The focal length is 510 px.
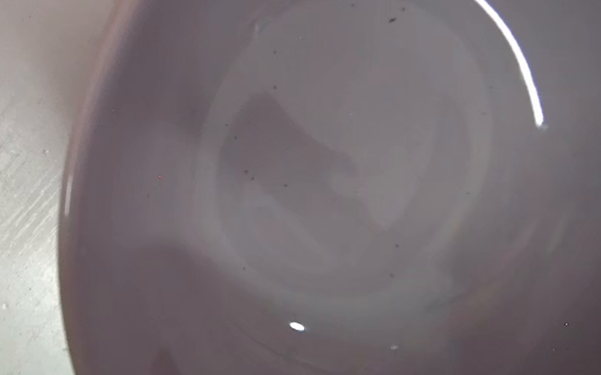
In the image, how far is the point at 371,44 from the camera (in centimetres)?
15.4

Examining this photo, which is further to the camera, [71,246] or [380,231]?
[380,231]

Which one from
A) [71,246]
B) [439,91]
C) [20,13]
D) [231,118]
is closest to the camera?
[71,246]

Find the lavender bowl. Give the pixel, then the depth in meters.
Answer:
[434, 181], 0.176 meters

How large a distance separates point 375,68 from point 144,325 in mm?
92

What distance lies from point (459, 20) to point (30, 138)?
0.124 meters

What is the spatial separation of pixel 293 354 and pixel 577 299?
76mm

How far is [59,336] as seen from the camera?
146 mm

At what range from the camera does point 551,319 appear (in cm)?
17.0

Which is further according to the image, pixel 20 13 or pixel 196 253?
pixel 196 253

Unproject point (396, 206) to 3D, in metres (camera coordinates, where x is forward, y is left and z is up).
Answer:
(0.174, -0.026, -0.005)

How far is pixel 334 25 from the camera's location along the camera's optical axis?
0.486 feet

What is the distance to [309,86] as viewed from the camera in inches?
5.95

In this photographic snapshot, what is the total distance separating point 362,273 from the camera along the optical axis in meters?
0.177

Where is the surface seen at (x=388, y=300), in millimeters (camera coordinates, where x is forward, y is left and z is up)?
(184, -25, -34)

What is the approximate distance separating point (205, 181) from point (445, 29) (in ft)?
0.255

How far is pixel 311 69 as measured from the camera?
150mm

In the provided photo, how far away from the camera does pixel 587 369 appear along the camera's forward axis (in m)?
0.161
